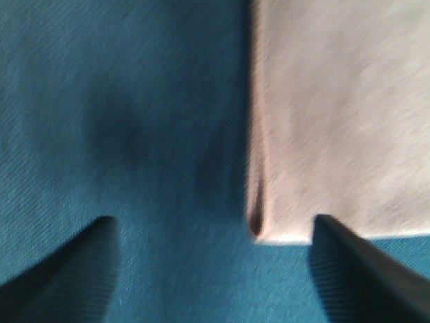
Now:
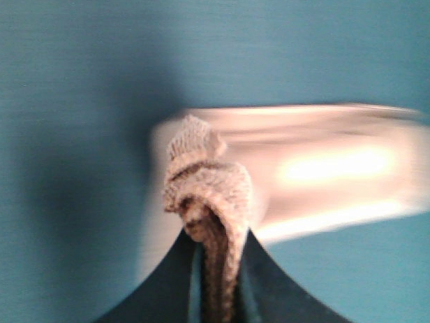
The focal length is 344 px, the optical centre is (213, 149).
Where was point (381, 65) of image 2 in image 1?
out of view
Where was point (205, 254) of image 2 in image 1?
on the gripper
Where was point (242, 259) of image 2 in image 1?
on the gripper
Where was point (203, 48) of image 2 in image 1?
out of view
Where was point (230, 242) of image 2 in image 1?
moved
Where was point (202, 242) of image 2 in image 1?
on the gripper
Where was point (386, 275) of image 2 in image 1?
out of view
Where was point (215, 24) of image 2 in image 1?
out of view
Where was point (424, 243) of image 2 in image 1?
out of view
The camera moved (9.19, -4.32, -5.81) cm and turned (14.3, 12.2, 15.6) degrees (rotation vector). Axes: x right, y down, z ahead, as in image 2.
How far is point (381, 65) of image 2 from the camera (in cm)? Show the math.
Match in image 1: out of view, so can't triangulate
Depth by eye ≈ 31.0 cm
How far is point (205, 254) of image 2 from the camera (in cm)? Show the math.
Match in image 1: it moves with the camera, so can't triangulate
Depth by eye ≈ 9.6 cm
